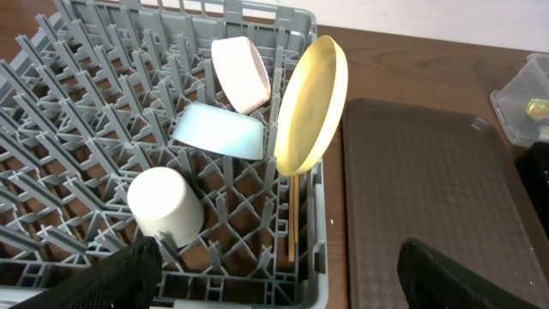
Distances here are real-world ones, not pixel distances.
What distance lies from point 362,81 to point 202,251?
0.437 m

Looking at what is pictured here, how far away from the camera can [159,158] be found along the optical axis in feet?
1.357

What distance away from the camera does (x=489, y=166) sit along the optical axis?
48.0 centimetres

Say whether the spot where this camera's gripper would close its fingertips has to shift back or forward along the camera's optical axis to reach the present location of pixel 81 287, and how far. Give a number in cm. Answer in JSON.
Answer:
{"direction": "back", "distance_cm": 3.3}

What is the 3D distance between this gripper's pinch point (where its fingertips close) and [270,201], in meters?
0.212

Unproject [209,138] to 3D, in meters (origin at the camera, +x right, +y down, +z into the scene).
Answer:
(-0.075, -0.018, 0.312)

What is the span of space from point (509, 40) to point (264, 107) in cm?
66.0

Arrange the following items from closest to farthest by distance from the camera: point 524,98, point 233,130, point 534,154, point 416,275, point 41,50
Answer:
1. point 416,275
2. point 233,130
3. point 534,154
4. point 41,50
5. point 524,98

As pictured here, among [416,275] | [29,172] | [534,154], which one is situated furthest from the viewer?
[534,154]

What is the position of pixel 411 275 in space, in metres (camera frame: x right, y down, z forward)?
(0.042, 0.038, 0.086)

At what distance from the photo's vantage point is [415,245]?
0.085 metres

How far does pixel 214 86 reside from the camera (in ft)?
1.534

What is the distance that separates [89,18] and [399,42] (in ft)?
2.176

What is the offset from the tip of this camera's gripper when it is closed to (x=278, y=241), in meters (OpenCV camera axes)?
(0.003, 0.081, 0.273)

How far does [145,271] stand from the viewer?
0.089 meters

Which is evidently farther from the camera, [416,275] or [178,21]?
[178,21]

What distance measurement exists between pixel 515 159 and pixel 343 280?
40.1cm

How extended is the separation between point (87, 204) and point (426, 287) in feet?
1.220

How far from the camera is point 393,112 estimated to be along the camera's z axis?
0.524 m

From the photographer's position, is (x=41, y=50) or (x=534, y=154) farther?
(x=41, y=50)

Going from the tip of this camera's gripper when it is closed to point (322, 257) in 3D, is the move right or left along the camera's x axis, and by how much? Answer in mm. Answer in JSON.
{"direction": "right", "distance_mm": 47}

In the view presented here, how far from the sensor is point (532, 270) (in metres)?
0.389

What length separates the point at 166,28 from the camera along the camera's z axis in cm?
53.5

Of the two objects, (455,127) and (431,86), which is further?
(431,86)

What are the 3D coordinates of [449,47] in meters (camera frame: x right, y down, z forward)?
(0.414, -0.257, 0.663)

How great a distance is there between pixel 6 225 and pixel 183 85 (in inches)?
11.77

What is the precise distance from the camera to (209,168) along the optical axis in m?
0.406
